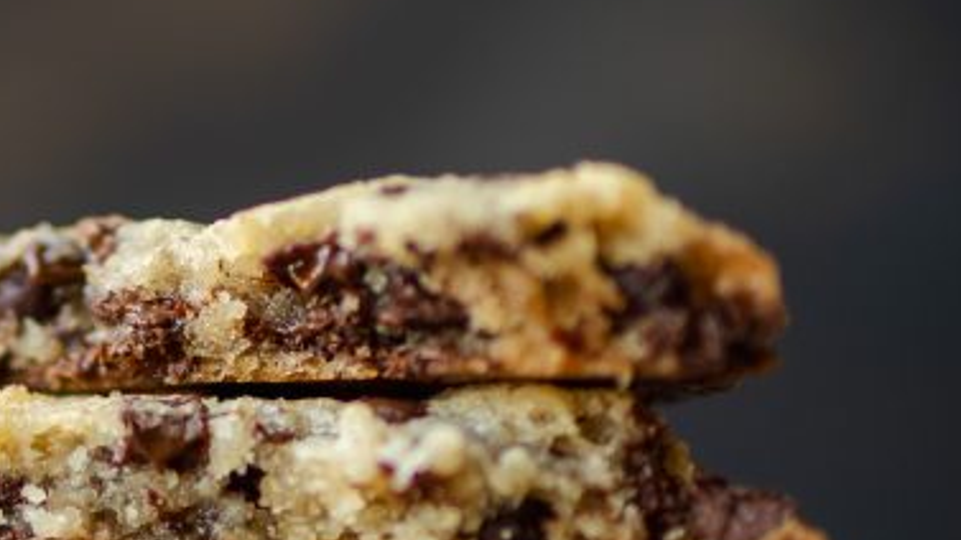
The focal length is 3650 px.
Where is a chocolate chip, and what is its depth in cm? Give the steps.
Pixel: (355, 294)
Opposite edges: (266, 268), (462, 324)
Apparent size = √((462 − 266)² + (324 − 268)²) = 204 px
True size ≈ 1.3 cm
Depth = focal length × true size / apparent size = 3650 × 1.3 / 204 = 23.3 cm
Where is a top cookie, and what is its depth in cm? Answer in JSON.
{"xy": [268, 299], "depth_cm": 24.2}
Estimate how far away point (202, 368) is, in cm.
24.5
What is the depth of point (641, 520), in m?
0.240
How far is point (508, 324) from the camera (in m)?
0.236
